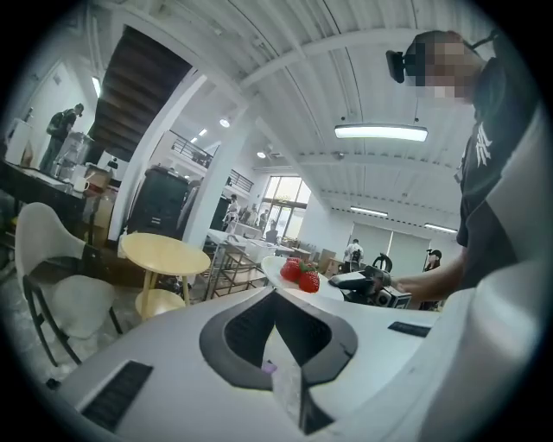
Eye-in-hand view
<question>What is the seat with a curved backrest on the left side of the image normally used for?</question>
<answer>It is a chair, which is normally used for sitting.</answer>
<question>What's the depth to the desk at 164,253? Reply in plain English.</question>
<answer>Close to 2.0ft.</answer>
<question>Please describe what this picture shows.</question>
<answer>The picture shows a wide-angle view past a gripper with dark jaws into a bright, white-ceilinged workspace, where a person wearing a head-mounted device stands on the right near red strawberries, with a chair, a small yellow table and several other people in the background.</answer>
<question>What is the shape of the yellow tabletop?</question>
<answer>The yellow tabletop is round.</answer>
